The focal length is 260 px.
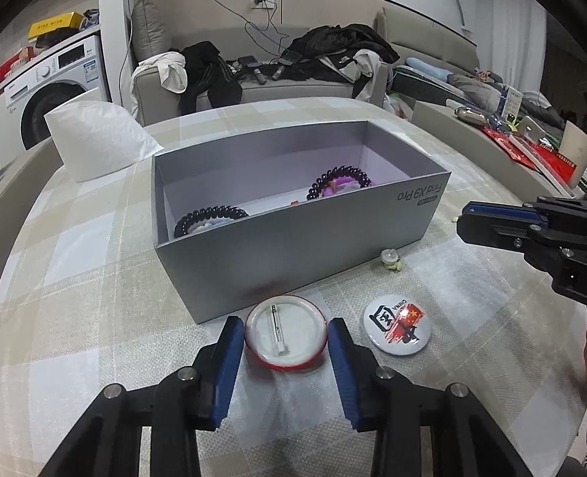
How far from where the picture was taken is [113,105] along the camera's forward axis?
0.263 metres

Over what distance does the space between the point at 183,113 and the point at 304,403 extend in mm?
1164

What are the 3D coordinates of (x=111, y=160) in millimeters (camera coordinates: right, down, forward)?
(-235, -109, 262)

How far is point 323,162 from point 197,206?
113 mm

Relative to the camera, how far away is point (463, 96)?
1.299 m

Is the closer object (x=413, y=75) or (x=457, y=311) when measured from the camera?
(x=457, y=311)

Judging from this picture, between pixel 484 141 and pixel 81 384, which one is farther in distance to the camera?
pixel 484 141

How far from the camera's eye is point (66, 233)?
0.608 ft

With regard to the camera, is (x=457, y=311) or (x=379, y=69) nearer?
(x=457, y=311)

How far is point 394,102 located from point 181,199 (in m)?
1.685

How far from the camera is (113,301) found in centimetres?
13.8

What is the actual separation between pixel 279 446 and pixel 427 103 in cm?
58.9

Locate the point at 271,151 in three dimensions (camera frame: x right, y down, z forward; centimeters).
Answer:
(-1.7, -6.8, 19.1)

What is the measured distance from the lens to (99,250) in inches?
6.73

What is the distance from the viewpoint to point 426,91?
151.3 centimetres

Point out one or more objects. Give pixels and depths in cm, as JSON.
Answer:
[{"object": "checked tablecloth", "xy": [77, 295], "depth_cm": 13.7}, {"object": "white printed badge", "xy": [397, 325], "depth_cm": 12.9}, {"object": "red-rimmed pin badge", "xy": [285, 338], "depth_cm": 12.4}, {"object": "grey box", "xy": [292, 245], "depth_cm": 12.5}]

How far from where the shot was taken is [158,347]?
0.392ft

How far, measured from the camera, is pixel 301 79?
3.837ft
